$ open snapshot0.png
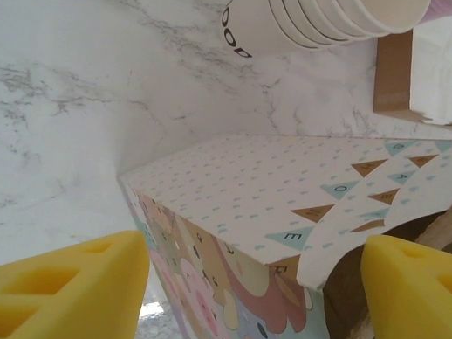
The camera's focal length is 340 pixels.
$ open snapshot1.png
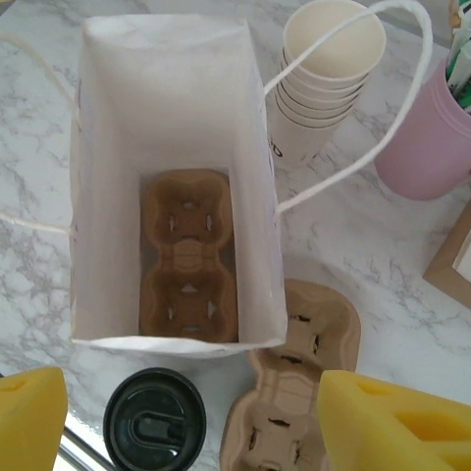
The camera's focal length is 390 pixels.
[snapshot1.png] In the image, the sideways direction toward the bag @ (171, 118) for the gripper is left.
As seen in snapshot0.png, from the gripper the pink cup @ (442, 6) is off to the right.
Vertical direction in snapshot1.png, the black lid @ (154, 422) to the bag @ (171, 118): up.
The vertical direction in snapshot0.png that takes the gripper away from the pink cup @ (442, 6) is down.
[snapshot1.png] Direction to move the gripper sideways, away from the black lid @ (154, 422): right.
